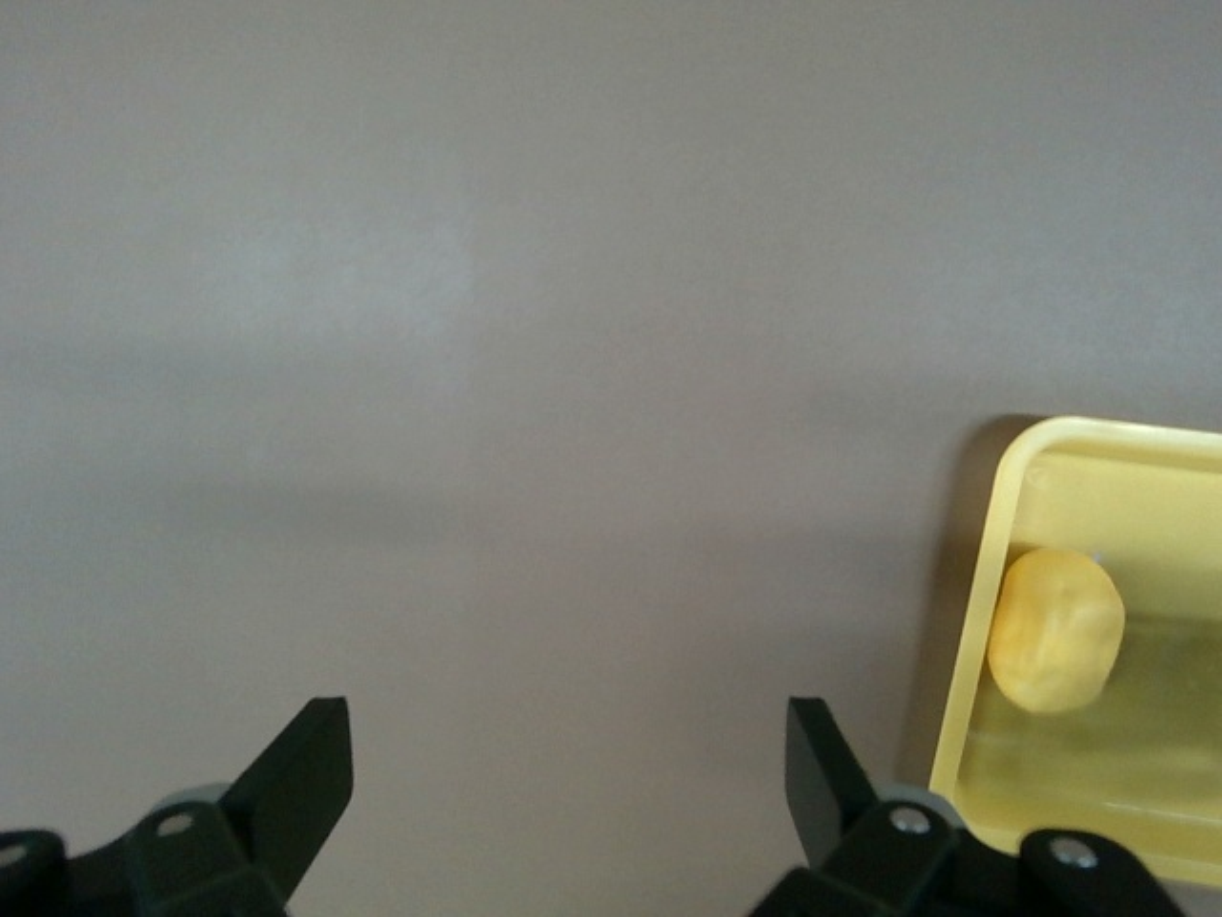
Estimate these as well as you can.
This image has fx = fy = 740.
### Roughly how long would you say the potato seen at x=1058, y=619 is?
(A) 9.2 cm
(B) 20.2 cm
A

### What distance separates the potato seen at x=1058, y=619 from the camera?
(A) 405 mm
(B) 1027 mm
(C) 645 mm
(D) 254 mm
A

